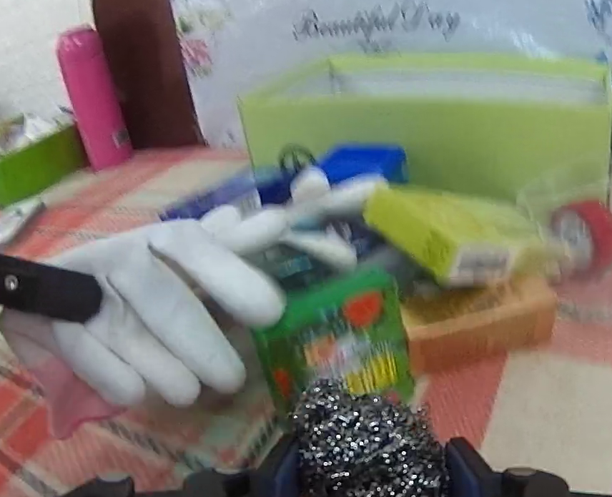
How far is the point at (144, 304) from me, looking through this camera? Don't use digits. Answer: One hundred ninety-three millimetres.
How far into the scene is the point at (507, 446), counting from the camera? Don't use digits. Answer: Two hundred one millimetres.
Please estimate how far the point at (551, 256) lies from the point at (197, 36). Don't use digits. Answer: Four hundred eighty-three millimetres.
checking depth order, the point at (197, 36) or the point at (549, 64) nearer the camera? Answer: The point at (549, 64).
